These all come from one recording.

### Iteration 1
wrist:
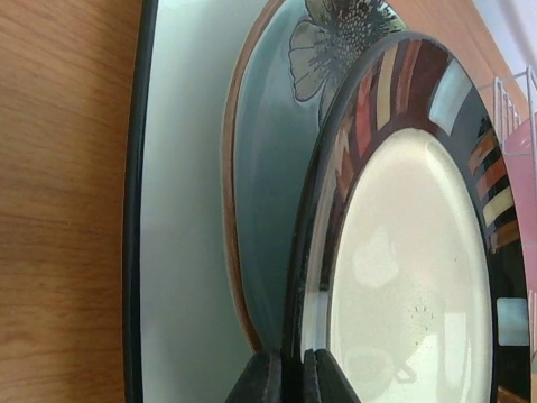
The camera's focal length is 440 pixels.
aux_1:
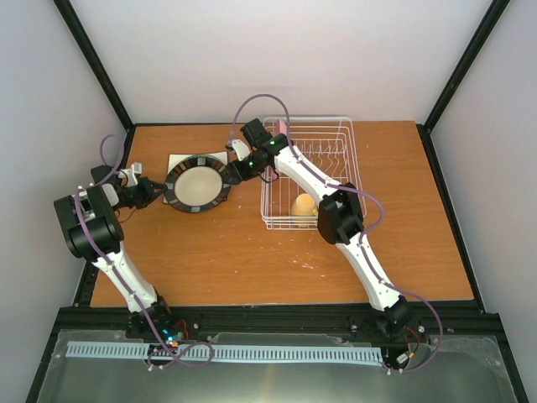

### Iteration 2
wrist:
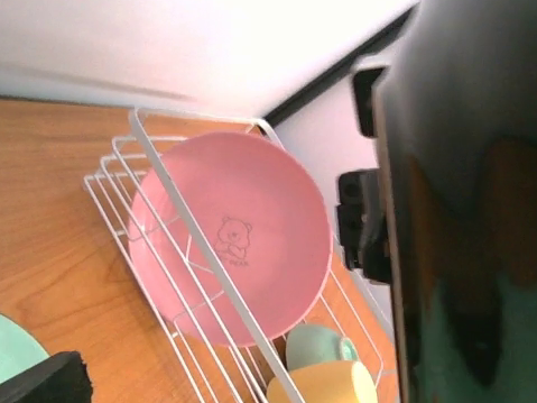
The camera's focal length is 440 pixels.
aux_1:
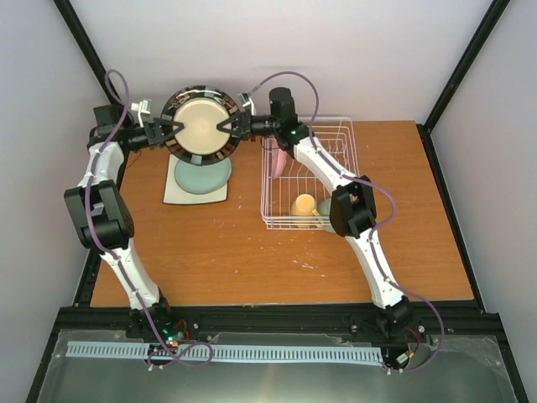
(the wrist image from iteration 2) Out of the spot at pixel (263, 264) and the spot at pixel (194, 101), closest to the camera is the spot at pixel (263, 264).
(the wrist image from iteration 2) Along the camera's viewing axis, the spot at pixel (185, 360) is 42.9 centimetres out.
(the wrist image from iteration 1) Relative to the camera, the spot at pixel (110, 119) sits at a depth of 12.9 centimetres.
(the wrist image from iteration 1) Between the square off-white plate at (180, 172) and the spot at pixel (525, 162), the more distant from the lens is the spot at pixel (525, 162).
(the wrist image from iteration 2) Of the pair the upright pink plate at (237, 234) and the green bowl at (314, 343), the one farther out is the green bowl.
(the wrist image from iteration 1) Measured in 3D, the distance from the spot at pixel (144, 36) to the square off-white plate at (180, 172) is 3.8 centimetres.
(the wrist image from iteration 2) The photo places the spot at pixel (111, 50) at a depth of 47.8 centimetres.
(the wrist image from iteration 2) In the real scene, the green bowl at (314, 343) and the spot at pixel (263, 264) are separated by 19.3 centimetres, point to point.
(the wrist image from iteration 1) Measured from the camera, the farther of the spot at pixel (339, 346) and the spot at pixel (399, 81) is the spot at pixel (399, 81).
